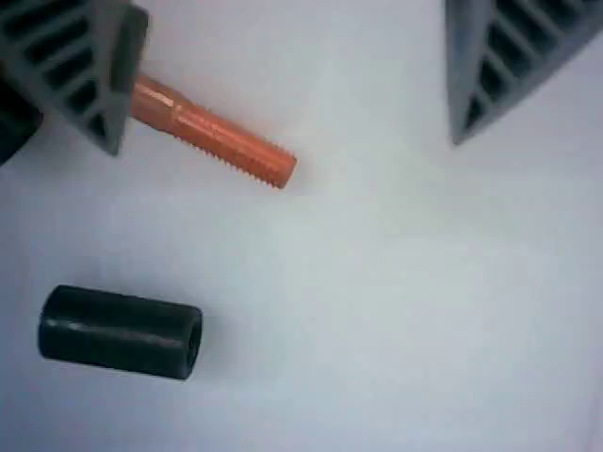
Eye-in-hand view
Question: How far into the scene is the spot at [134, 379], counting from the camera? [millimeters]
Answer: 180

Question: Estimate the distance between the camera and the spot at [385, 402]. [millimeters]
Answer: 182

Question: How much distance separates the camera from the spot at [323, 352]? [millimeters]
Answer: 183

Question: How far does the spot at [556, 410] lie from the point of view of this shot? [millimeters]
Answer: 184

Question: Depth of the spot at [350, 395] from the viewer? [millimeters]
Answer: 182

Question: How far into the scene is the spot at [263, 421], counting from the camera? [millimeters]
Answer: 180

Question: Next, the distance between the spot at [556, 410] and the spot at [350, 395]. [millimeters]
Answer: 89

